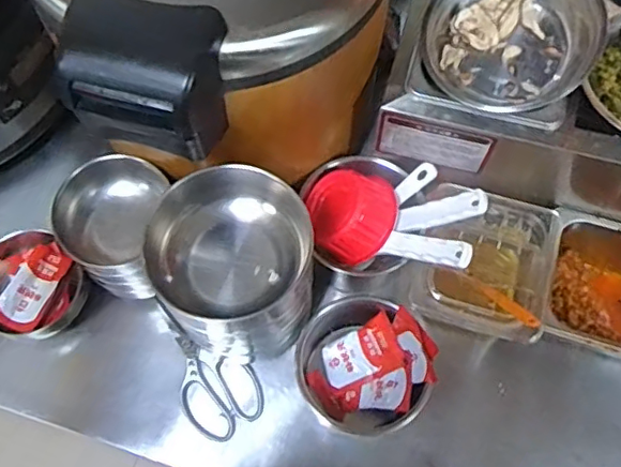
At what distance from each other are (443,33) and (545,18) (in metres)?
0.116

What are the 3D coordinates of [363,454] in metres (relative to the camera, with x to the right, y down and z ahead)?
(0.065, 0.272, 0.748)

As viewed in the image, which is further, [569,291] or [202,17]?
[569,291]

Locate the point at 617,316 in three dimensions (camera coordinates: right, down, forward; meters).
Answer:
(0.397, 0.107, 0.787)

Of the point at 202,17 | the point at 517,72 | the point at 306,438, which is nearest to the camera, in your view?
the point at 202,17

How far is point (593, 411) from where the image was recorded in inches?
29.09

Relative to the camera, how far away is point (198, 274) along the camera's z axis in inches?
26.21

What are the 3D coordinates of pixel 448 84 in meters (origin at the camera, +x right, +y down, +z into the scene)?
(0.158, -0.171, 0.699)

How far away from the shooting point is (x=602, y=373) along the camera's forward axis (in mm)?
761

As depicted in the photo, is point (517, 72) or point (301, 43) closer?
point (301, 43)

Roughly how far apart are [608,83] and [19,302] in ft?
2.447

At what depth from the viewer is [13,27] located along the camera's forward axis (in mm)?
706

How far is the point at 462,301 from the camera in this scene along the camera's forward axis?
702mm

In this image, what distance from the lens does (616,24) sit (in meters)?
0.686

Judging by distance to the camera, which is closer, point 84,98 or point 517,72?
point 84,98

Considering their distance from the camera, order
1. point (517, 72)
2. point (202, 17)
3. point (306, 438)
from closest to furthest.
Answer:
point (202, 17) < point (517, 72) < point (306, 438)

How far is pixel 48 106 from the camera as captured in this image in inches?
32.59

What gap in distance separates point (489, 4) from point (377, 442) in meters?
0.537

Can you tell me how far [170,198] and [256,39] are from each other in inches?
7.47

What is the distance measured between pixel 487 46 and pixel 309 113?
0.713 feet

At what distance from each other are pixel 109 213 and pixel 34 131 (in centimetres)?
21.7

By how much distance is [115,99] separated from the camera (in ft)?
1.694

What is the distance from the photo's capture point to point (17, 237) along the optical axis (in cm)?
79.9
